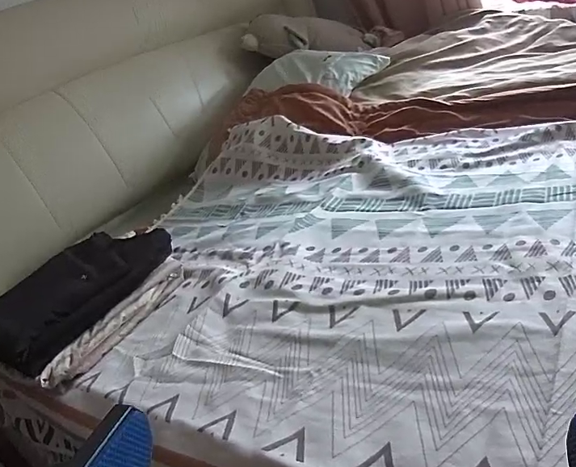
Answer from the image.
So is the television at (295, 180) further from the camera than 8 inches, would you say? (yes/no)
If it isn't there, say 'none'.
none
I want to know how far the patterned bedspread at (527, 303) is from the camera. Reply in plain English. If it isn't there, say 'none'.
Roughly 18.4 inches.
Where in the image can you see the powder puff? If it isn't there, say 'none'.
none
